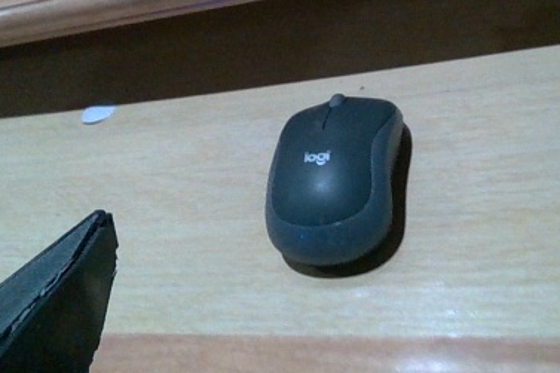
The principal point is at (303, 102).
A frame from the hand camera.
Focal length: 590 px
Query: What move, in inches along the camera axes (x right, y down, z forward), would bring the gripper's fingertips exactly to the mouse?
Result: (0.2, 0.3, 5.3)
